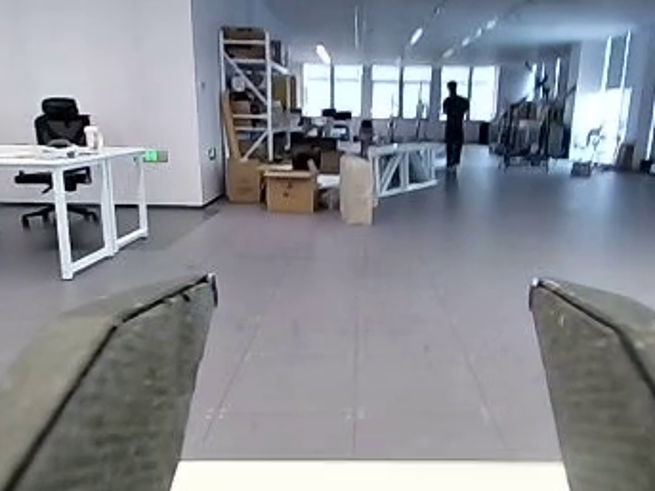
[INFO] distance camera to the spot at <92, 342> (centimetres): 7.0
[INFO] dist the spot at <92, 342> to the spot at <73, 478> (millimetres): 15
